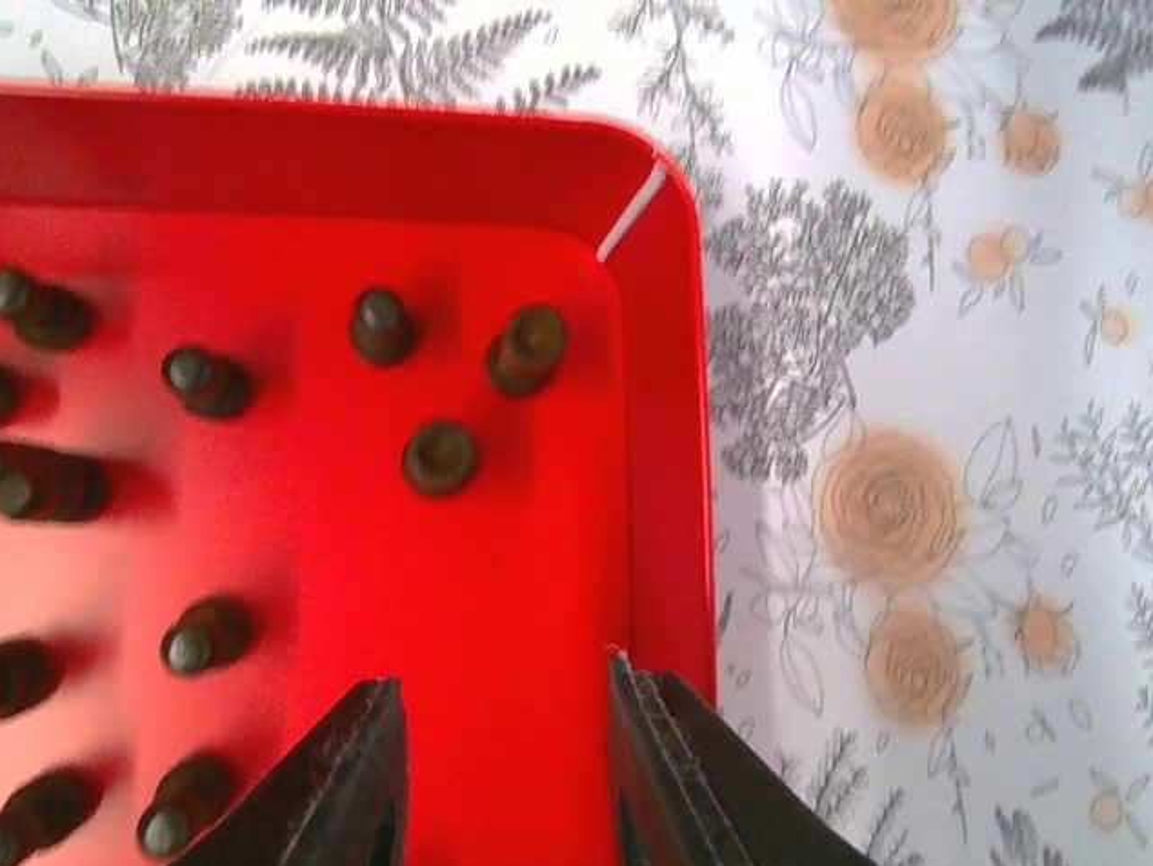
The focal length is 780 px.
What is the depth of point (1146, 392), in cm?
21.8
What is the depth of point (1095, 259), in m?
0.220
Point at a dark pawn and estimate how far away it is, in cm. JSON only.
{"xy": [48, 313], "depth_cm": 16.5}
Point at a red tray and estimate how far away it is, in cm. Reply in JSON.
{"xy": [219, 213], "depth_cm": 18.6}
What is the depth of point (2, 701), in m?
0.155
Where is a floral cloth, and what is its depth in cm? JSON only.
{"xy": [979, 168], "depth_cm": 21.9}
